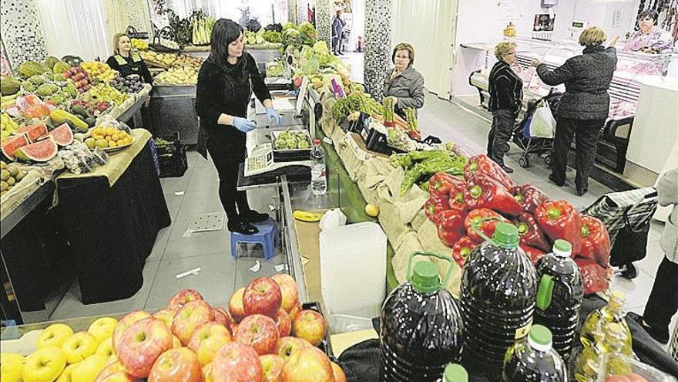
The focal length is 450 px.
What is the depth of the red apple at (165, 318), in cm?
127.6
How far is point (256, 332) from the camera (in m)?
1.128
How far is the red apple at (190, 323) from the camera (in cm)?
119.2
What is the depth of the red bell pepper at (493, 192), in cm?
159.0
